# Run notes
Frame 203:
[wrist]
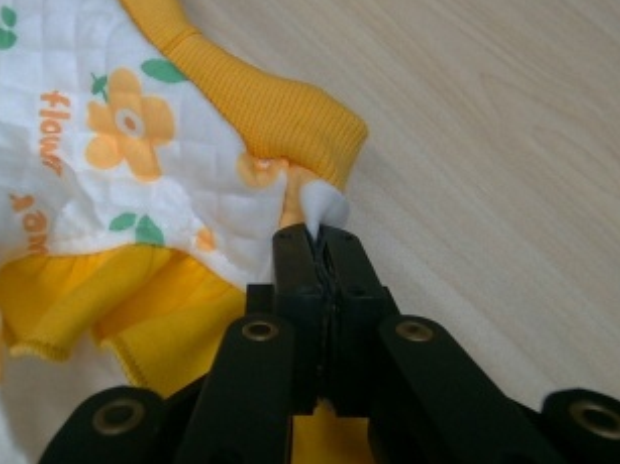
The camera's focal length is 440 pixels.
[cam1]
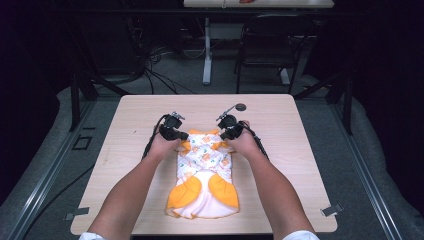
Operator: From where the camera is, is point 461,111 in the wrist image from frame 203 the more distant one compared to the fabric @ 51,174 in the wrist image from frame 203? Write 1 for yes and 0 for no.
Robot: 1
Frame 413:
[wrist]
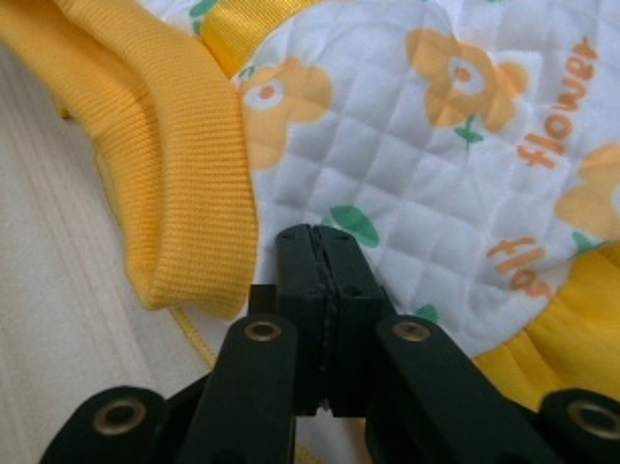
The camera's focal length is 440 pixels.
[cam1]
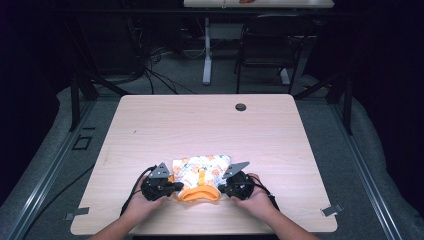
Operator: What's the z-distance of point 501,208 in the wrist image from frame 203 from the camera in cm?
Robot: ~14.9 centimetres.
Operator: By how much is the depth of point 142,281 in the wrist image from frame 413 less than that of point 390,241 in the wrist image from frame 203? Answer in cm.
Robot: 5.5 centimetres.
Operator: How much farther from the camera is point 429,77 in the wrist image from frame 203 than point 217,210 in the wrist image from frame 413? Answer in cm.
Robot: 6.9 centimetres.
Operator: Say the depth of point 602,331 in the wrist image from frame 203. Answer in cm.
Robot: ~14.4 centimetres.
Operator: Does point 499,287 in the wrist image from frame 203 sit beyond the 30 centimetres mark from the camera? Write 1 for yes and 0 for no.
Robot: 0
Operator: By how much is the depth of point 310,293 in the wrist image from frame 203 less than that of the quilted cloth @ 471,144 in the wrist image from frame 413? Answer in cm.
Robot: 2.8 centimetres.
